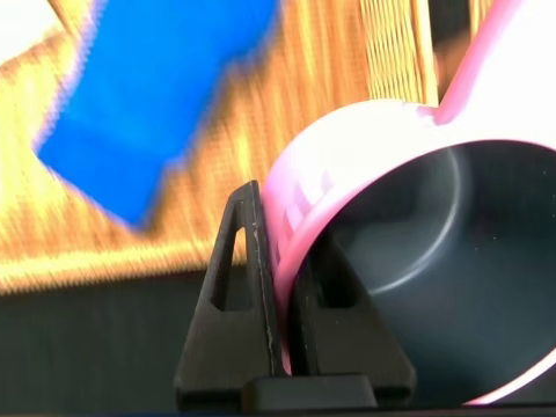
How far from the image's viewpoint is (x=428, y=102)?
25.2 cm

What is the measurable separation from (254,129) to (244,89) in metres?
0.030

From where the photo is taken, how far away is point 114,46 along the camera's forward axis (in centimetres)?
25.0

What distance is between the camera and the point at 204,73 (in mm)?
269

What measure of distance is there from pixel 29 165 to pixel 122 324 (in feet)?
0.424

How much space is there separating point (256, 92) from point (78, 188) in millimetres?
147

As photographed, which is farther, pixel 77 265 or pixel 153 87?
pixel 153 87

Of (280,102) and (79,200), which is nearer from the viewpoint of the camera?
(79,200)

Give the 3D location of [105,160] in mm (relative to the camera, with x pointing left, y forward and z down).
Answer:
(120, 250, -34)

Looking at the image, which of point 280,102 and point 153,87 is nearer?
point 153,87

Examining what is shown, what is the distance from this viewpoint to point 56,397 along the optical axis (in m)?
0.246

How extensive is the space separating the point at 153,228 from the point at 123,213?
0.077 feet

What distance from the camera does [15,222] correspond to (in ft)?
0.766

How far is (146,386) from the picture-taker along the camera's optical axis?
26.4cm

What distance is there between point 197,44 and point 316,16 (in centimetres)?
9.8

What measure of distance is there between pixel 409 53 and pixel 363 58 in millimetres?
51

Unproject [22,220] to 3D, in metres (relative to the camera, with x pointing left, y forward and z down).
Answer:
(0.173, 0.235, 0.008)

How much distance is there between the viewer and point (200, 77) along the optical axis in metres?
0.269

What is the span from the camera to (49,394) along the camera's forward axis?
245mm

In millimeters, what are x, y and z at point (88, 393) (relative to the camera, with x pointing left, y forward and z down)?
(135, 253, 132)

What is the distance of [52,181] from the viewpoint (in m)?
0.240
